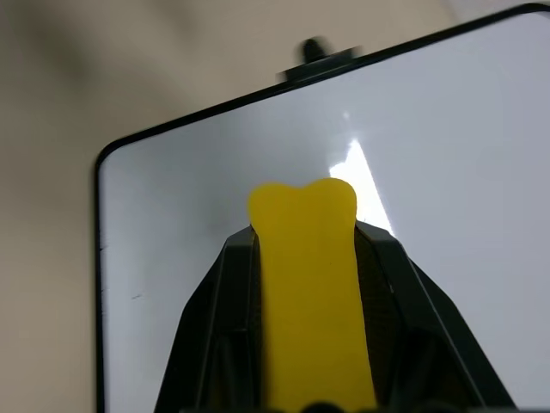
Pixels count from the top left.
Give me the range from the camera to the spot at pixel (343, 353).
The depth is 0.077m.

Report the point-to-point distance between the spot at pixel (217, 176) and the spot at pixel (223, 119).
About 0.024m.

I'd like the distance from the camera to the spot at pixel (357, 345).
0.079m from the camera.

